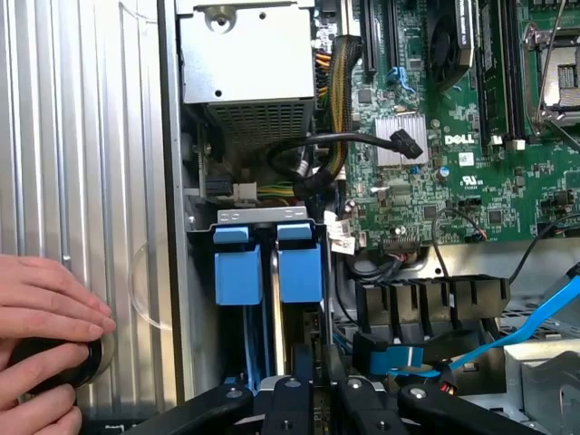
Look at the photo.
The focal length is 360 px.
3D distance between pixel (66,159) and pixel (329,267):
0.297 metres
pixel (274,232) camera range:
0.191 metres
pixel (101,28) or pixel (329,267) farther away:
pixel (101,28)
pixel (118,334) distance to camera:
0.336 metres
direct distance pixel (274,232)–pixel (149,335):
0.216 metres
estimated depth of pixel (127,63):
0.343 metres
